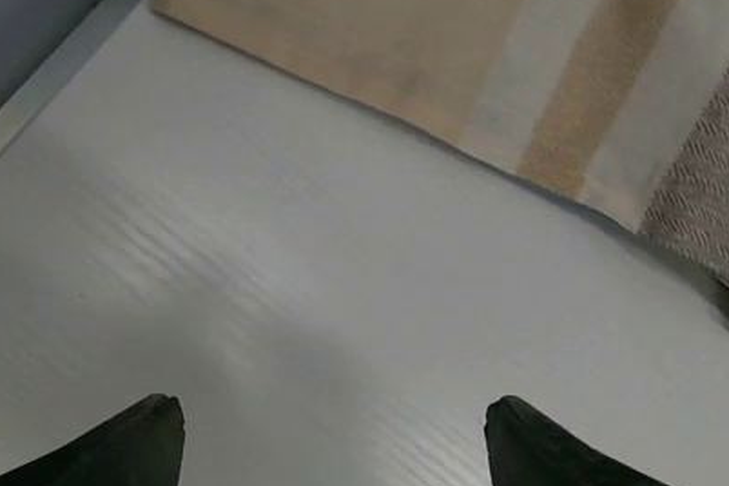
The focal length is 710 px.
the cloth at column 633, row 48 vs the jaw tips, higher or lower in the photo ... Higher
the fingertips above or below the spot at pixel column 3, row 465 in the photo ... Above
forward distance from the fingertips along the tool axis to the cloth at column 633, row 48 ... 6.5 inches
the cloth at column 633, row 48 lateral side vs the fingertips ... Right
